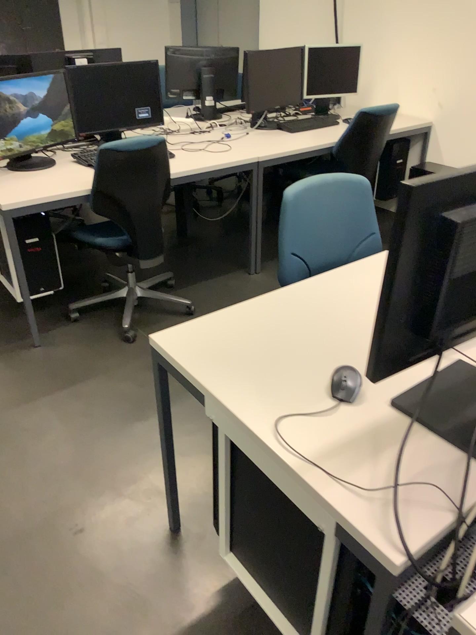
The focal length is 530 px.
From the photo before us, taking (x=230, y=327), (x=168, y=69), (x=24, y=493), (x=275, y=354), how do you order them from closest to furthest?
(x=275, y=354), (x=230, y=327), (x=24, y=493), (x=168, y=69)

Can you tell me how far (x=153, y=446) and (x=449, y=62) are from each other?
3207mm

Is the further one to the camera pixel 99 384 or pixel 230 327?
pixel 99 384

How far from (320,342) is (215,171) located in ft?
5.77

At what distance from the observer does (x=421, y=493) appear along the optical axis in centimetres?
91

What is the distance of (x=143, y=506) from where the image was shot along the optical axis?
1768 millimetres

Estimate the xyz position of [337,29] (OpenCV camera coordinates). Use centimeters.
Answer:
(80, -224, 420)

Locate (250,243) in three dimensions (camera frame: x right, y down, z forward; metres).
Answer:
(0.08, -0.41, 3.17)

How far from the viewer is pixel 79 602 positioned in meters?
1.49

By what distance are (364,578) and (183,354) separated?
0.62 meters

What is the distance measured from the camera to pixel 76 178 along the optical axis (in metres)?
2.66

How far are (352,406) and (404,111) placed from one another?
3.42 m

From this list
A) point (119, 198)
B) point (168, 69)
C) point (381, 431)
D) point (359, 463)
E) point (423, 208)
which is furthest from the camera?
point (168, 69)

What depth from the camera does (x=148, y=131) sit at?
10.5 feet

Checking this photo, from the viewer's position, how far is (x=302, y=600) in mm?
1200

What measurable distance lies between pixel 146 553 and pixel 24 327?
1.53 metres

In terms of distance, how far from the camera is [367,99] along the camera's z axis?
4.16m

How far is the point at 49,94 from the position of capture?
9.01 ft

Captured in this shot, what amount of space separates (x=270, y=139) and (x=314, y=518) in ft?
9.25

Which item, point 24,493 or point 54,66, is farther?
point 54,66

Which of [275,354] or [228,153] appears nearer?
[275,354]

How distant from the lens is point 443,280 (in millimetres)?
851

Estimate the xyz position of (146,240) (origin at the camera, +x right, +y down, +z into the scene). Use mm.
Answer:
(-443, -342, 2576)
